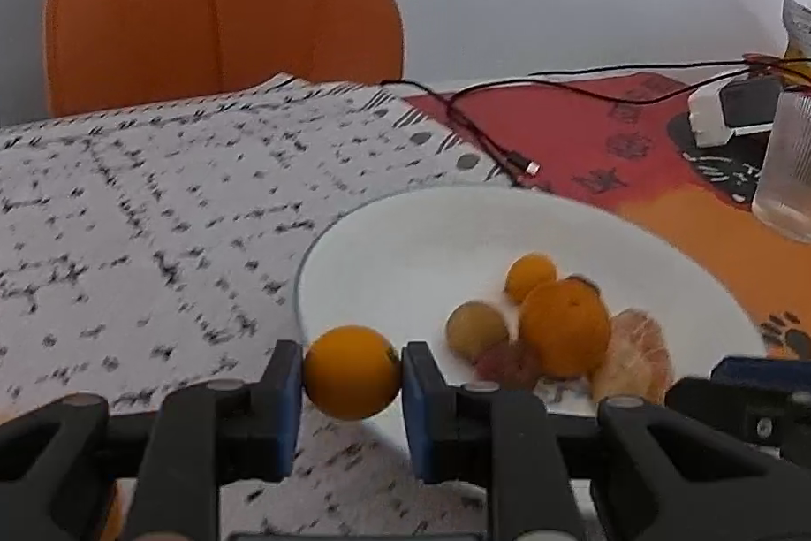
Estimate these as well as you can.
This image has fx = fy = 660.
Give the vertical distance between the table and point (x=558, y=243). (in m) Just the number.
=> 0.026
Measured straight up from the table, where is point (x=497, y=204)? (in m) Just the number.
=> 0.036
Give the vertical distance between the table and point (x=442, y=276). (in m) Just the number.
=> 0.015
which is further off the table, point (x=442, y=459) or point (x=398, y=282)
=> point (x=442, y=459)
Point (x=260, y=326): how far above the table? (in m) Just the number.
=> 0.000
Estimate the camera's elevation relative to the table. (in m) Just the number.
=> 0.192
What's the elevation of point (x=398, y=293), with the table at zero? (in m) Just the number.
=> 0.017
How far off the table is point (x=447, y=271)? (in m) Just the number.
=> 0.016
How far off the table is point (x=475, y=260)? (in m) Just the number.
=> 0.017
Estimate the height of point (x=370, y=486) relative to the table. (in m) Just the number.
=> 0.000
